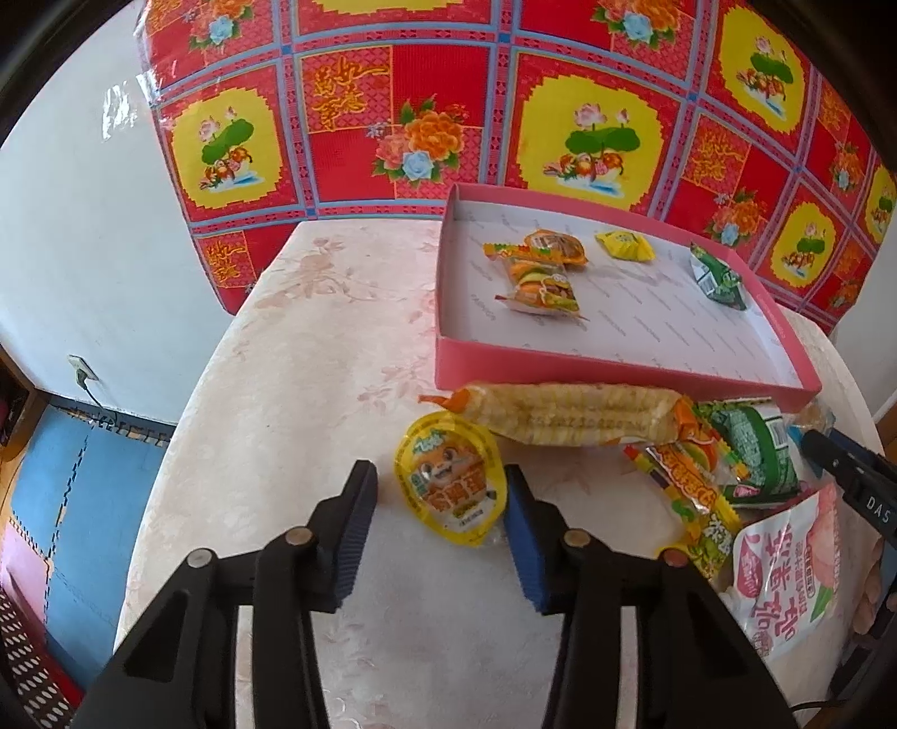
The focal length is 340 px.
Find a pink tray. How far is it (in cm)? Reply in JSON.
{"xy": [652, 327], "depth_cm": 18.4}
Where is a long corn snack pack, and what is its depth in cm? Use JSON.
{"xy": [546, 414], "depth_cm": 10.7}
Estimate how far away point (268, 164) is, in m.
0.21
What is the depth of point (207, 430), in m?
0.13
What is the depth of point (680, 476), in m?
0.10
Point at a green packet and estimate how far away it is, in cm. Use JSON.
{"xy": [721, 284], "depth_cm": 19.4}
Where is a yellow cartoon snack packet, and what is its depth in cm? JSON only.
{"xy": [449, 471], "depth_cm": 10.9}
